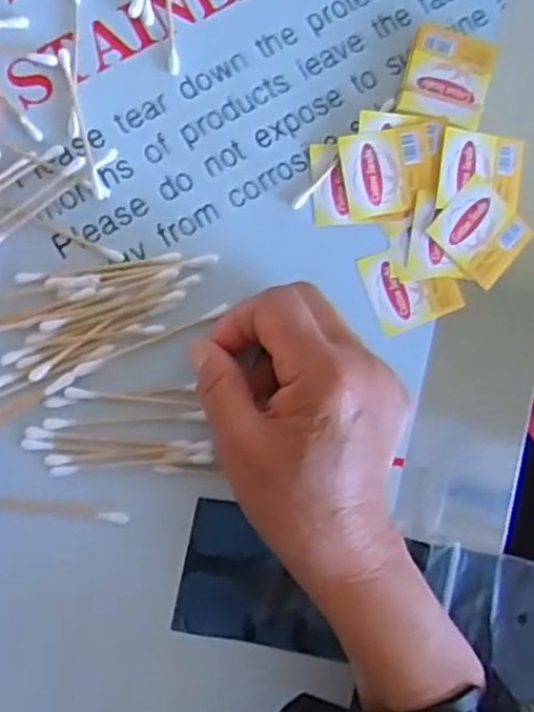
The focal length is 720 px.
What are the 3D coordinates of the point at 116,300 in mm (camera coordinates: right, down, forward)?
(-68, -25, 327)

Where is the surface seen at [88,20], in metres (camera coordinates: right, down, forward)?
(-0.082, -0.155, 0.331)

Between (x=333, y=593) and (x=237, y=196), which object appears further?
(x=237, y=196)

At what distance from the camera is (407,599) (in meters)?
0.29

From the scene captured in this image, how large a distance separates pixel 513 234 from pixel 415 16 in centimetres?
11.9

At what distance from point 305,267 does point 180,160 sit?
0.253 ft

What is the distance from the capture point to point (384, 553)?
0.966 feet

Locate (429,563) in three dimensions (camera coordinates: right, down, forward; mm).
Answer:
(76, 97, 343)

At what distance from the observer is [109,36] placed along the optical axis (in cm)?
33.3

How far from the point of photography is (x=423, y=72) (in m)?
0.34

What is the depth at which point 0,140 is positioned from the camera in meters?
0.32

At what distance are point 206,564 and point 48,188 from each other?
0.18 m

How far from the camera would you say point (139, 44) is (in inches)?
13.16

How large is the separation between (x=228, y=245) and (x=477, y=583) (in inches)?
7.73

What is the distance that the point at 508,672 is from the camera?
0.34 meters

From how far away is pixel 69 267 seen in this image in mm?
330

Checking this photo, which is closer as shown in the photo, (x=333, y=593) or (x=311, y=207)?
(x=333, y=593)

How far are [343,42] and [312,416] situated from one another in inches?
7.51

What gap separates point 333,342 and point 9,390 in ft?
0.47

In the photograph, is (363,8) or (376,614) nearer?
(376,614)

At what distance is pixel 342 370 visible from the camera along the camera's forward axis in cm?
27.3
